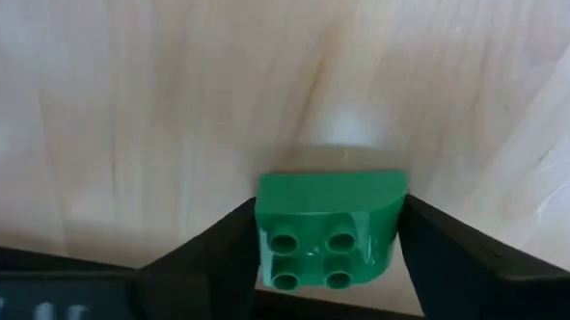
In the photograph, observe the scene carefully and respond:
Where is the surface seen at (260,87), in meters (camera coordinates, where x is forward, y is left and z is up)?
(0.068, 0.005, 0.016)

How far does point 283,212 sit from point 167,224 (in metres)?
0.035

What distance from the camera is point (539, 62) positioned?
2.64 inches

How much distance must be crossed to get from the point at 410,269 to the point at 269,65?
2.81 inches

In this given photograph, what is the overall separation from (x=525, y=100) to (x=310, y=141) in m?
0.052

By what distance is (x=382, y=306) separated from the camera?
0.118m

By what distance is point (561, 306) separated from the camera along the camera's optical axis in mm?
44

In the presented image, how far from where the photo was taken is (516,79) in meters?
0.069

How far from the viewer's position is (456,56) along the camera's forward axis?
6.6 cm

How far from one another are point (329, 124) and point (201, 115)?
0.097ft

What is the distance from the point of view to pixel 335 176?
80mm

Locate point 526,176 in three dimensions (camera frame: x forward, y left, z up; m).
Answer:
(0.083, -0.066, -0.005)

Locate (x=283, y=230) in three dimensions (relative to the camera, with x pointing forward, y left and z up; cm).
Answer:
(7.6, 0.0, -1.7)

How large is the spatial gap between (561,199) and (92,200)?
5.17 inches

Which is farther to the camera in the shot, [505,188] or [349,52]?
[505,188]

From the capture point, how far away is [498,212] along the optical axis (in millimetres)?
90

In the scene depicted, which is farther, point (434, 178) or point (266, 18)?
point (434, 178)

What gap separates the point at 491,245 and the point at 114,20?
9.2cm

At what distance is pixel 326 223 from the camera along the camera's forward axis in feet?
0.250

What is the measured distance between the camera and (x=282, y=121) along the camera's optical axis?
0.238 ft
